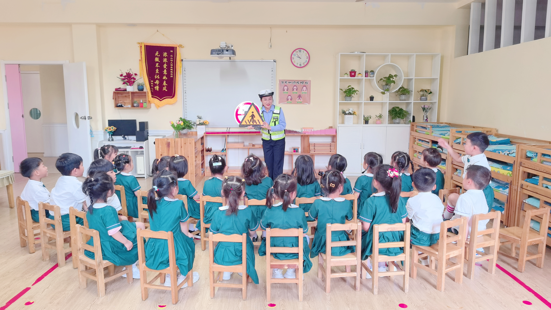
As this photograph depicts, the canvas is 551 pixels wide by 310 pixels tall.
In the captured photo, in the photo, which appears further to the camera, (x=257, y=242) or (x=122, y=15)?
(x=122, y=15)

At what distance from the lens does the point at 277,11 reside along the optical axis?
19.8 feet

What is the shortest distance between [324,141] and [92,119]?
4.33 metres

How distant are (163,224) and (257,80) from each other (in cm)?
452

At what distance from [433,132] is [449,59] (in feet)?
5.65

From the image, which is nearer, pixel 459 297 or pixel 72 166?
pixel 459 297

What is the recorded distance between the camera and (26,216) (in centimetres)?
319

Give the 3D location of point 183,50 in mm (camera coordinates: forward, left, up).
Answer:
(6480, 1715, 1946)

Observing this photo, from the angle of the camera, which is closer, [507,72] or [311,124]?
[507,72]

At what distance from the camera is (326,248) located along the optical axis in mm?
2434

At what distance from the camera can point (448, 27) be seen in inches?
244

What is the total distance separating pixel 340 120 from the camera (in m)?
6.64

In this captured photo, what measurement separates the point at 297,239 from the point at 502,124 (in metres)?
3.74

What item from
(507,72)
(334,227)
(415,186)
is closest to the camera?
(334,227)

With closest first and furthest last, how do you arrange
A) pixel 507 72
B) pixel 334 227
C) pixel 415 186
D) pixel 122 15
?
pixel 334 227 < pixel 415 186 < pixel 507 72 < pixel 122 15

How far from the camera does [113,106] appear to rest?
21.7 feet

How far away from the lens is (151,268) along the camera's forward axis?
94.4 inches

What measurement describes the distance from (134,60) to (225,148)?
234 centimetres

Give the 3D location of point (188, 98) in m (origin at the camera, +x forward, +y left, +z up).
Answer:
(6.62, 1.65, 1.07)

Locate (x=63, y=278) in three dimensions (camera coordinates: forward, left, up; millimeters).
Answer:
(2803, 1705, -991)

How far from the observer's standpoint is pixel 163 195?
2.53 metres

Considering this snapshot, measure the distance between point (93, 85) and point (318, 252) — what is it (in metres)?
5.51

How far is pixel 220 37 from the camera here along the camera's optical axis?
647cm
